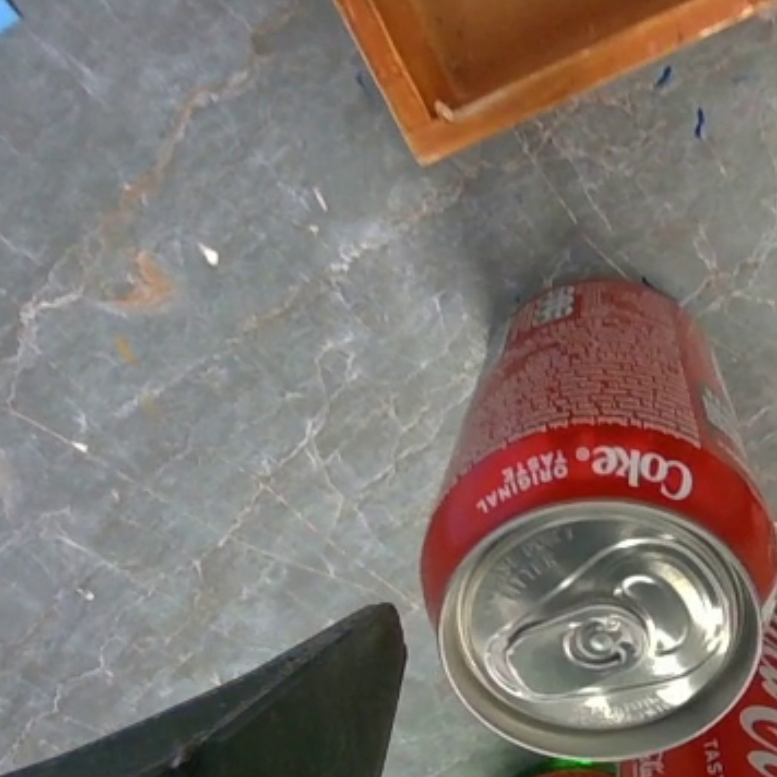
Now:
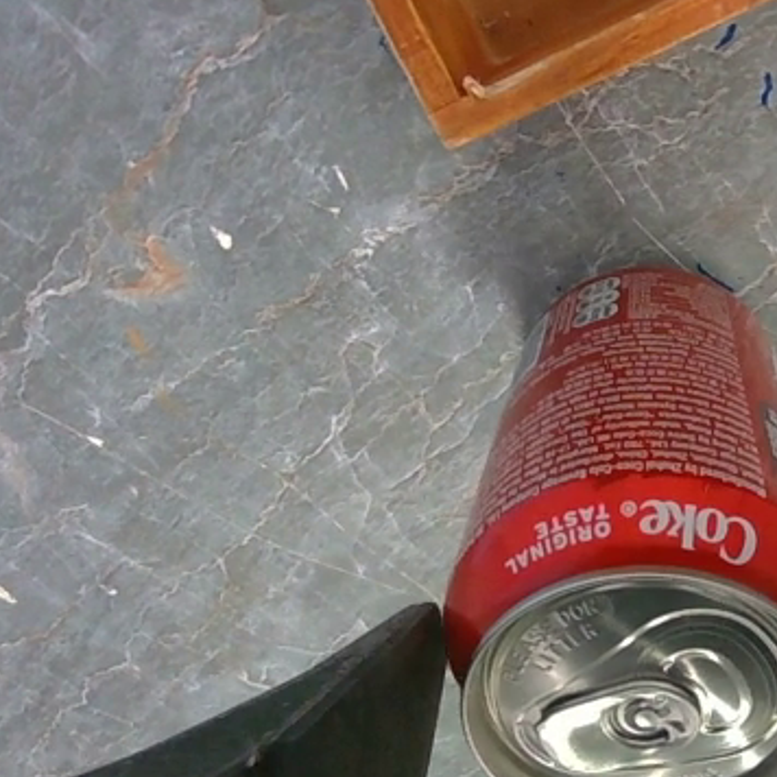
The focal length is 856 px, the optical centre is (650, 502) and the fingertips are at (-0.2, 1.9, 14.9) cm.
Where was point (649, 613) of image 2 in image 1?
[602, 543]
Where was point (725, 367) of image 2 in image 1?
[667, 353]
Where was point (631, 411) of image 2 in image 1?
[585, 382]
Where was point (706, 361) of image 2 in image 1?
[650, 348]
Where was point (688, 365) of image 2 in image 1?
[634, 350]
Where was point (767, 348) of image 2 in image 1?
[706, 351]
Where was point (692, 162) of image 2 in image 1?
[636, 186]
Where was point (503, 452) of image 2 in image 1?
[472, 425]
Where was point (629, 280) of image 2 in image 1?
[582, 288]
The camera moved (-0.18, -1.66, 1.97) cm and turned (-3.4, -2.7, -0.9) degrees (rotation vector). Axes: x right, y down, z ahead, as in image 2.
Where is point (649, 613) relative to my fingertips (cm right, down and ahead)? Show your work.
Match in image 1: (602, 543)
Lens distortion: small
With the camera's turn undone = (602, 543) rotated by (3.4, 2.7, 0.9) degrees = (642, 492)
Disparity in y = 492 - 613 = -121 px
Pixels from centre = 492 - 502 = -10 px
Depth = (focal length × move down - pixels from centre × move ahead) / disparity = (856 × (-1.66) - (-10) × 1.97) / (-121) = (-1420.96 - (-19.7)) / (-121) = -1401.26 / (-121) = 11.6 cm
Right of the camera = (x - centre x) × depth / focal length = (649 - 650) × 11.6 / 856 = 0.0 cm
Down from the camera = (y - centre y) × depth / focal length = (613 - 502) × 11.6 / 856 = 1.5 cm
Offset = (right, down, depth) - fingertips = (0.0, 1.5, 11.6) - (-0.2, 1.9, 14.9) = (0.2, -0.4, -3.3) cm
Between the fingers? no
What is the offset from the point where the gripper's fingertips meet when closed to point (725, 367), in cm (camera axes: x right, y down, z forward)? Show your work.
Match in image 1: (667, 353)
Lens distortion: small
With the camera's turn undone = (667, 353) rotated by (3.4, 2.7, 0.9) degrees = (711, 300)
Disparity in y = 300 - 367 = -67 px
Pixels from centre = 300 - 502 = -202 px
Depth = (focal length × move down - pixels from centre × move ahead) / disparity = (856 × (-1.66) - (-202) × 1.97) / (-67) = (-1420.96 - (-397.94)) / (-67) = -1023.02 / (-67) = 15.3 cm
Right of the camera = (x - centre x) × depth / focal length = (725 - 650) × 15.3 / 856 = 1.3 cm
Down from the camera = (y - centre y) × depth / focal length = (367 - 502) × 15.3 / 856 = -2.4 cm
Offset = (right, down, depth) - fingertips = (1.3, -2.4, 15.3) - (-0.2, 1.9, 14.9) = (1.5, -4.3, 0.4) cm
Between the fingers? no
